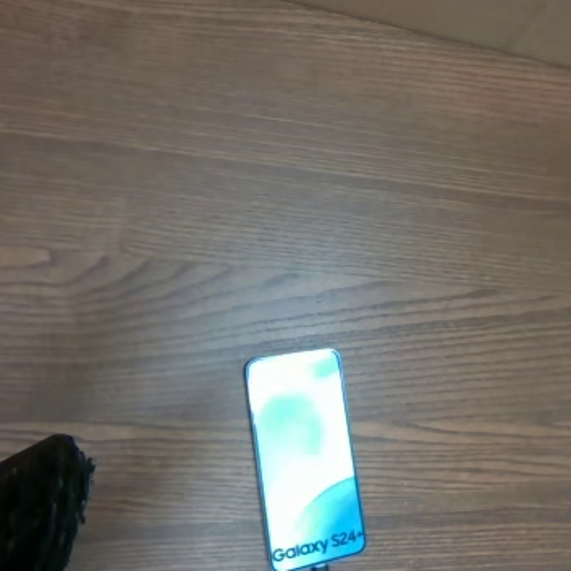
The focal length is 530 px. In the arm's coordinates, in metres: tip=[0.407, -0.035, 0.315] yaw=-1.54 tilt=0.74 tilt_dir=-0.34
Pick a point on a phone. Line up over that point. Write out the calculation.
Phone: pixel (295, 382)
Where the gripper would land: (204, 414)
Error right in the picture ~ 0.068 m
Error up in the picture ~ 0.024 m
Picture right, in the arm's axes = (cos(yaw), sin(yaw)) = (cos(-1.54), sin(-1.54)) = (0.031, -1.000)
Picture up, in the arm's axes = (-sin(yaw), cos(yaw)) = (1.000, 0.031)
Move = error right * picture right + error up * picture up = 0.068 * (0.031, -1.000) + 0.024 * (1.000, 0.031) = (0.026, -0.067) m
Goal = tip + move = (0.407, -0.035) + (0.026, -0.067) = (0.433, -0.102) m
Length of the move = sqrt(0.026**2 + (-0.067)**2) = 0.072 m
Lined up to begin with (within 0.02 m)? 0.072 >= 0.02, so no
